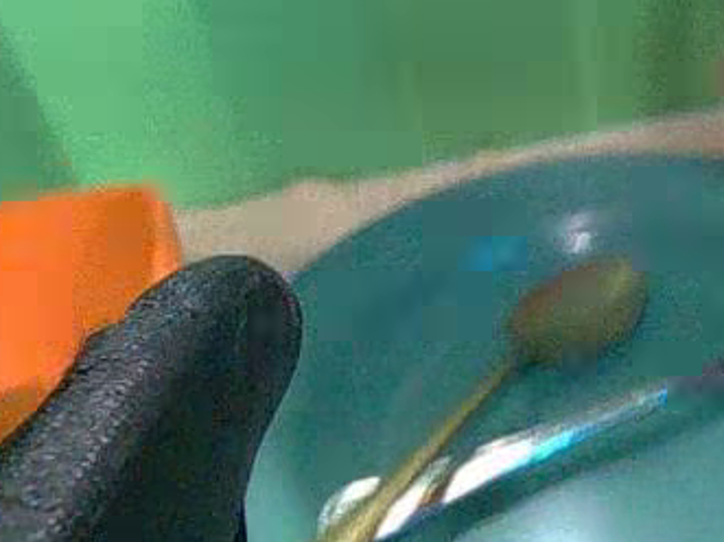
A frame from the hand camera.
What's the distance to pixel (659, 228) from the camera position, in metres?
0.304 m.
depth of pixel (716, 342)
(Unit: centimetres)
25.8 cm.
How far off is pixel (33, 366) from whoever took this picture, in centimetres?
31.5 cm.
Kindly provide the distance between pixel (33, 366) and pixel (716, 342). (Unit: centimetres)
22.1 cm.
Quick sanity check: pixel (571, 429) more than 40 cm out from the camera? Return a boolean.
False
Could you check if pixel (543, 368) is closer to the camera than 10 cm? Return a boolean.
False
